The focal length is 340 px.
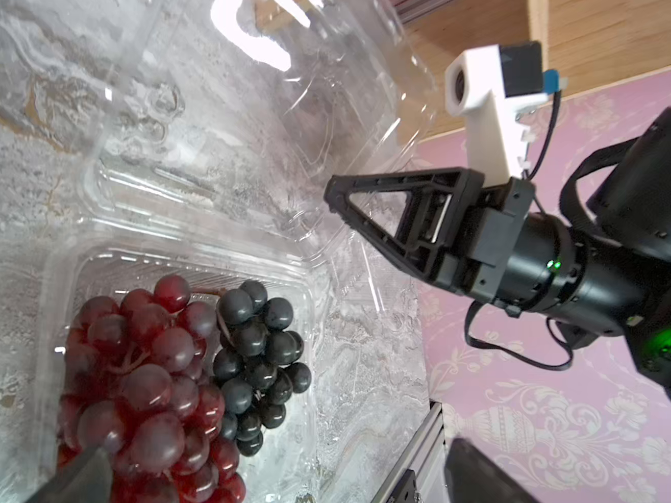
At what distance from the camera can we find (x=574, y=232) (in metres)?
0.24

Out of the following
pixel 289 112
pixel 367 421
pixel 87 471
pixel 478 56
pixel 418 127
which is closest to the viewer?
pixel 87 471

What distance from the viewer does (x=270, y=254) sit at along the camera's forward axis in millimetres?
300

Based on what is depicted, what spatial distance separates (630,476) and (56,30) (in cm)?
87.2

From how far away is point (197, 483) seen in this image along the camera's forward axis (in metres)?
0.13

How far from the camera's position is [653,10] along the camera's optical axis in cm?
50.9

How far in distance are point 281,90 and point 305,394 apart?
28.0 cm

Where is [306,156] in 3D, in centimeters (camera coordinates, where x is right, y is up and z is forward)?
(-3.4, 9.5, 37.1)

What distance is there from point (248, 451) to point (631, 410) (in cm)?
67.4

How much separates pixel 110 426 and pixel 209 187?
0.17 m

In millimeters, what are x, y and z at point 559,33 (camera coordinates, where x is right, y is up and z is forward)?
(307, 285, 552)

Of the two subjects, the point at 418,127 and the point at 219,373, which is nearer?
the point at 219,373

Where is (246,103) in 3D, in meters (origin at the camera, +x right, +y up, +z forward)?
(-0.079, 0.120, 0.292)

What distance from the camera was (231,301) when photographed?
176 millimetres

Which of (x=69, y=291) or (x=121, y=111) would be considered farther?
(x=121, y=111)

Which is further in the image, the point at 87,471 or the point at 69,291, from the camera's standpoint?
the point at 69,291

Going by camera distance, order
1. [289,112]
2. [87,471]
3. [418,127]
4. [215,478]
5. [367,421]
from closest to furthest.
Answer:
[87,471], [215,478], [289,112], [367,421], [418,127]

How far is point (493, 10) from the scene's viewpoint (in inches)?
23.22

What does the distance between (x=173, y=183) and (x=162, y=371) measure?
0.13 meters

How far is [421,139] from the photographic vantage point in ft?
2.10

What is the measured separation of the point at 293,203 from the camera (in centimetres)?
34.0

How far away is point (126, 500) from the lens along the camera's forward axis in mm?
113

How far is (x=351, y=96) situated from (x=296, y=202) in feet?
0.72
